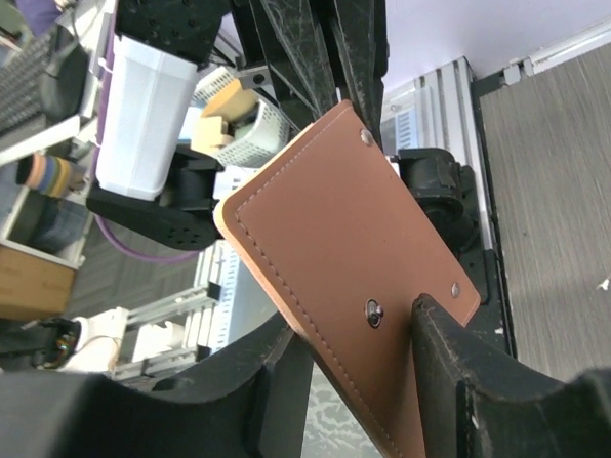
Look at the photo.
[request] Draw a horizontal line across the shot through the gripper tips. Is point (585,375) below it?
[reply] yes
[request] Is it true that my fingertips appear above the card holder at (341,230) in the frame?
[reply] no
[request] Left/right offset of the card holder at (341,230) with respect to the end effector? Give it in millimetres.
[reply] 5 to the left
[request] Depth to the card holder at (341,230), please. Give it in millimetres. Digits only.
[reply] 128
